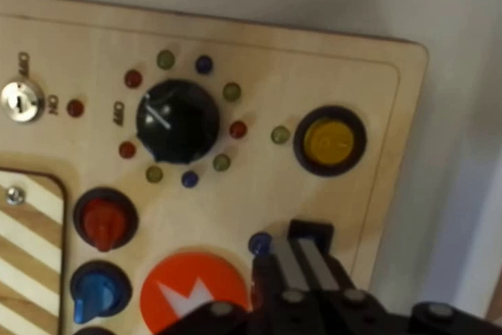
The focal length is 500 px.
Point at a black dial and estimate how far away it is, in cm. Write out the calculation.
Location: (177, 120)
Edge pixels: (135, 121), (220, 121)
Size in pixels = 220 - 135 = 85 px
Real size ≈ 2.6 cm
Depth = focal length · real size / size in pixels = 500 · 2.6 / 85 = 15.3 cm
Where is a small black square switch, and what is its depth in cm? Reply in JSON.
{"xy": [307, 228], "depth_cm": 17.1}
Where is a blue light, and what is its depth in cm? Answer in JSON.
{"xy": [261, 244], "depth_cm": 17.5}
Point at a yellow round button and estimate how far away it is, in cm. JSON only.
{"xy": [329, 141], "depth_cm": 16.1}
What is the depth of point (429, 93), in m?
0.182
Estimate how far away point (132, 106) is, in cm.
16.2
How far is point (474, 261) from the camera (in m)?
0.176
